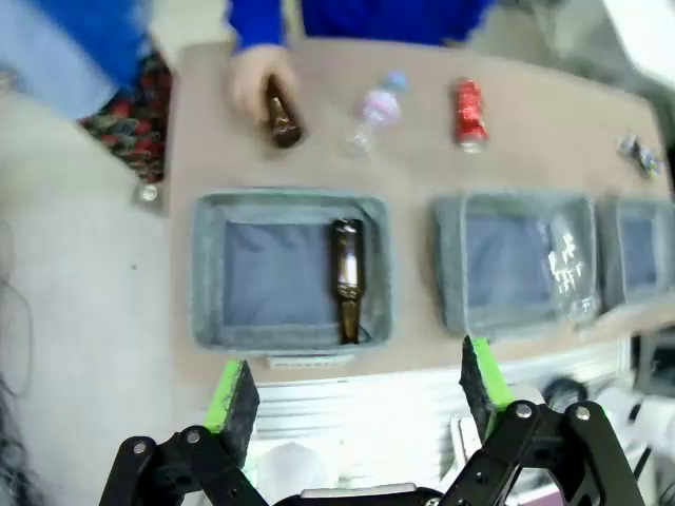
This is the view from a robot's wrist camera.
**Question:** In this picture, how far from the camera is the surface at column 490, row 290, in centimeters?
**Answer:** Its depth is about 63.3 cm.

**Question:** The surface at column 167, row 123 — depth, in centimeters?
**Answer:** That's 89.8 cm.

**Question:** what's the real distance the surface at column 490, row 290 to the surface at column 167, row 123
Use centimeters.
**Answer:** I get 86.9 cm.

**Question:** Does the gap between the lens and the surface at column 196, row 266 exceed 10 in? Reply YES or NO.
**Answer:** YES.

